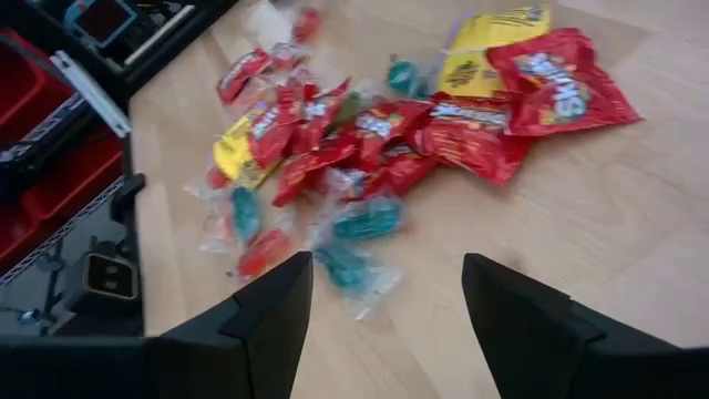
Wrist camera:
Has the point at <119, 211> got more than 970 mm of space between it and the camera?
=> No.
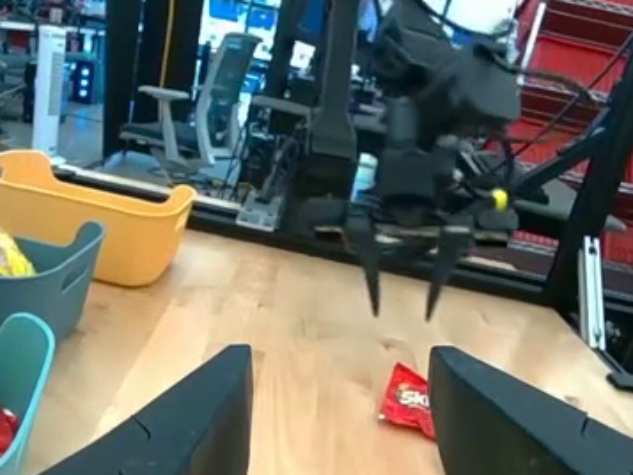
Has the point at <27, 55> got more than 7000 mm of space between it and the camera?
=> No.
